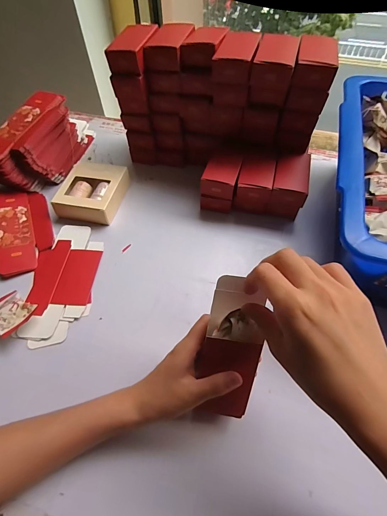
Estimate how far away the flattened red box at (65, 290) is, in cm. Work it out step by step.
Edge pixels: (88, 227), (35, 349)
Physical span ≈ 18.7 cm
Span in pixels = √((88 - 35)² + (349 - 227)²) = 133 px
Focal length ≈ 280 px
Depth = focal length · physical span / span in pixels = 280 · 18.7 / 133 = 39.4 cm
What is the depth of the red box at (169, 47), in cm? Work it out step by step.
Edge pixels: (145, 69), (193, 25)
Physical span ≈ 9.8 cm
Span in pixels = √((193 - 145)² + (69 - 25)²) = 65 px
Depth = focal length · physical span / span in pixels = 280 · 9.8 / 65 = 42.2 cm
